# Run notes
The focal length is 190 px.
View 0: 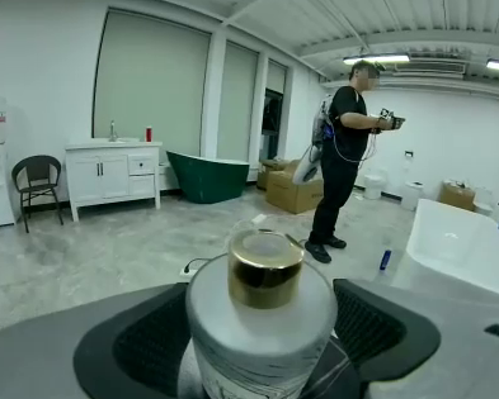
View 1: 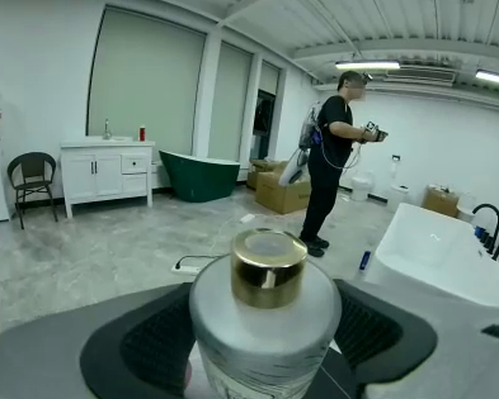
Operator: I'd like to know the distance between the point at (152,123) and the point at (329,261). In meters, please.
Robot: ~2.90m
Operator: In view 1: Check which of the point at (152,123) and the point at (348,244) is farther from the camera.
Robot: the point at (152,123)
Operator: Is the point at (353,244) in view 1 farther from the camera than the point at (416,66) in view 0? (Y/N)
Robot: N
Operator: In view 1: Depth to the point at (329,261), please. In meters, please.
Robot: ~1.65m
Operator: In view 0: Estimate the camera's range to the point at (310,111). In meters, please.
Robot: ~4.34m
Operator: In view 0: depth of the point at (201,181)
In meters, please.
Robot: ~2.43m
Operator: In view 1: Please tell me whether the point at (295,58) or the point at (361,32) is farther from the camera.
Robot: the point at (295,58)
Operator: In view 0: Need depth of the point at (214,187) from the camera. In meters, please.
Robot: ~2.56m
